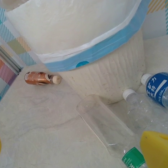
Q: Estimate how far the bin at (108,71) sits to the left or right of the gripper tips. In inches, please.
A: 3.3 inches right
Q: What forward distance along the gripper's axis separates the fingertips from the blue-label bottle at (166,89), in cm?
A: 17.4 centimetres
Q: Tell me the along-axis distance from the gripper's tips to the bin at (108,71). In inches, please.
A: 8.2 inches
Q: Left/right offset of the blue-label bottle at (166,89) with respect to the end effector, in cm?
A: 19.0 centimetres right
